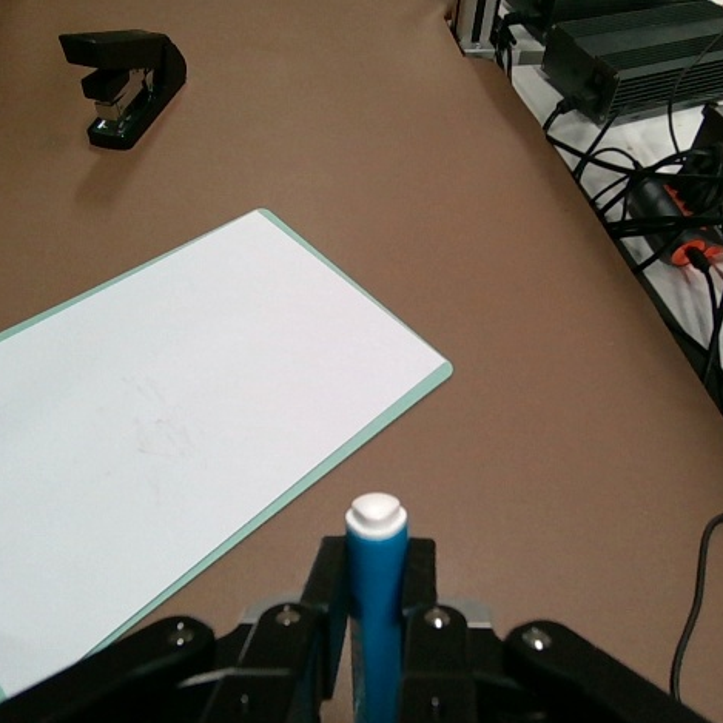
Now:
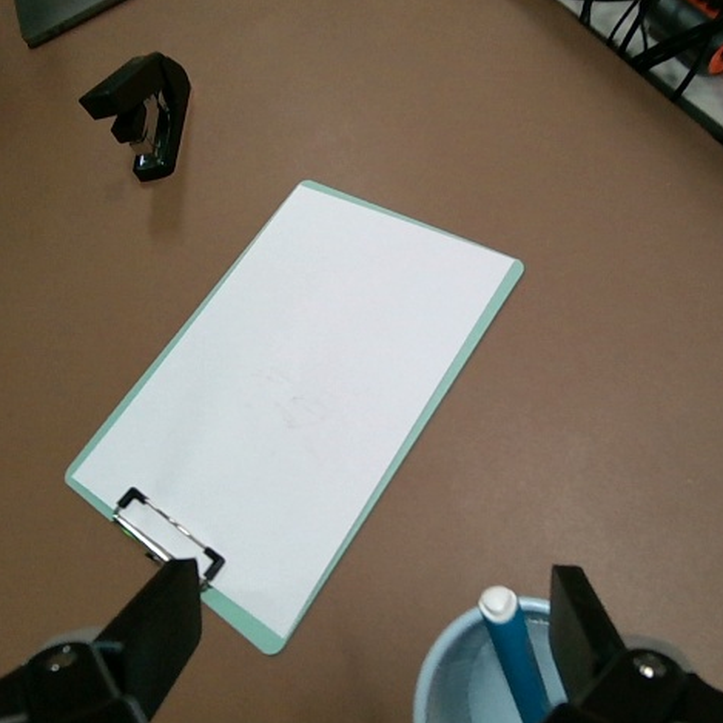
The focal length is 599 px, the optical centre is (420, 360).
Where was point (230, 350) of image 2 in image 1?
[108, 345]
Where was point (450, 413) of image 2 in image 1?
[326, 495]
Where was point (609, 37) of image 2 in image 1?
[593, 198]
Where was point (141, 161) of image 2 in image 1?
[100, 124]
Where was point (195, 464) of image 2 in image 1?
[6, 456]
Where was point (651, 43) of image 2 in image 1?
[627, 217]
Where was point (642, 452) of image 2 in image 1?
[514, 603]
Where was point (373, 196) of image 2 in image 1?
[327, 249]
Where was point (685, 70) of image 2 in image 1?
[650, 251]
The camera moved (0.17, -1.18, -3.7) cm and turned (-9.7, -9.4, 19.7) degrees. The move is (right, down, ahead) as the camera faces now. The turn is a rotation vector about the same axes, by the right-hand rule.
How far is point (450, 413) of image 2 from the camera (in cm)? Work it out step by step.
Match in image 1: (326, 495)
Lens distortion: small
With the camera's turn undone = (326, 495) rotated by (9.7, 9.4, -19.7) degrees = (457, 399)
Disparity in y = 399 - 413 = -14 px
Pixels from centre = 399 - 360 = 39 px
Depth = (focal length * move down - pixels from centre * move ahead) / disparity = (599 * (-1.18) - 39 * (-3.7)) / (-14) = (-706.82 - (-144.3)) / (-14) = -562.52 / (-14) = 40.2 cm
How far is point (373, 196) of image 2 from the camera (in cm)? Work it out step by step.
Match in image 1: (327, 249)
Lens distortion: small
With the camera's turn undone = (327, 249) rotated by (9.7, 9.4, -19.7) degrees = (372, 167)
Disparity in y = 167 - 196 = -29 px
Pixels from centre = 167 - 360 = -193 px
Depth = (focal length * move down - pixels from centre * move ahead) / disparity = (599 * (-1.18) - (-193) * (-3.7)) / (-29) = (-706.82 - 714.1) / (-29) = -1420.92 / (-29) = 49.0 cm
